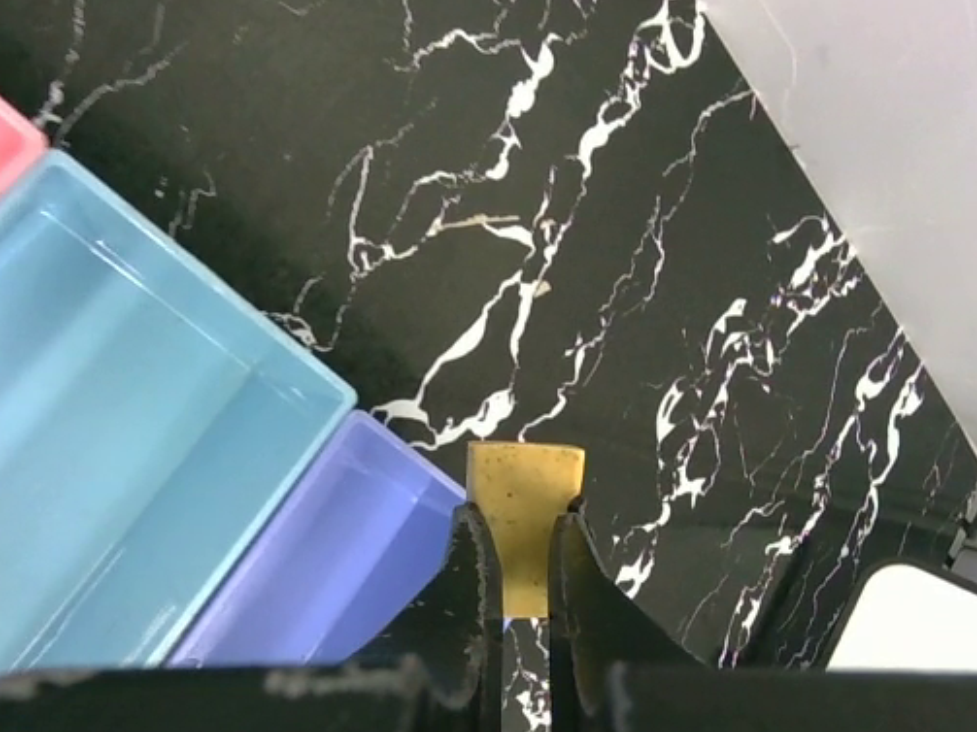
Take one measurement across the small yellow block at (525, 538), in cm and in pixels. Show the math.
Real size ≈ 3.5 cm
Endpoints: (525, 443), (525, 618)
Size in the image = 618 − 443 = 175 px
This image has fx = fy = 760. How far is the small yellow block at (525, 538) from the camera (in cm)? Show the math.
Depth = focal length × real size / size in the image = 760 × 3.5 / 175 = 15.2 cm
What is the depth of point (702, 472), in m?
0.349
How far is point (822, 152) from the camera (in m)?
0.341
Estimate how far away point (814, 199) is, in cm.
36.5
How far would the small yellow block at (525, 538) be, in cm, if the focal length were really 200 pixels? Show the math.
Depth = focal length × real size / size in the image = 200 × 3.5 / 175 = 4.0 cm
